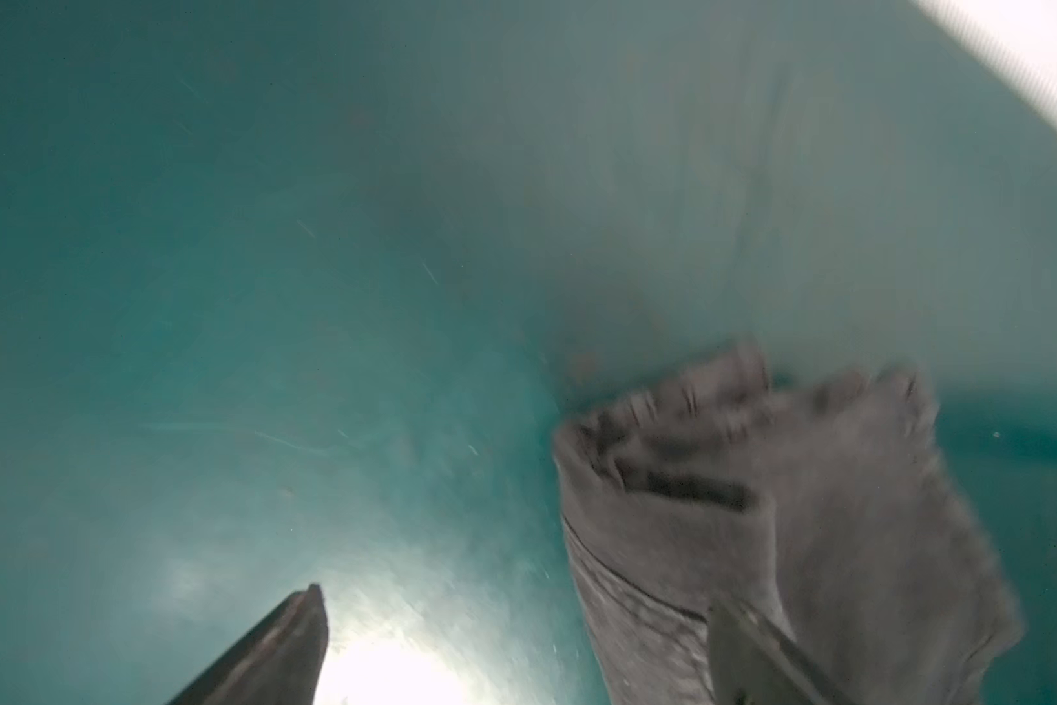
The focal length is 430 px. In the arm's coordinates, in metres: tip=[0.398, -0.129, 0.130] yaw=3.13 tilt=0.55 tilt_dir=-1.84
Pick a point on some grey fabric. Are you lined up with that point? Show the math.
Grey fabric: at (789, 502)
Spot straight below the gripper: (483, 505)
Error right in the image ≈ 0.164 m
Error up in the image ≈ -0.003 m
Image right, in the arm's axes = (cos(yaw), sin(yaw)) = (cos(3.13), sin(3.13)) = (-1.000, 0.012)
Image up, in the arm's axes = (-sin(yaw), cos(yaw)) = (-0.012, -1.000)
Move = error right × image right + error up × image up = 0.164 × (-1.000, 0.012) + (-0.003) × (-0.012, -1.000) = (-0.164, 0.005) m
Target = tip + move = (0.398, -0.129) + (-0.164, 0.005) = (0.234, -0.124) m
Distance to move = √((-0.164)² + 0.005²) = 0.164 m
Lined up (within 0.02 m)? 0.164 ≥ 0.02, so no
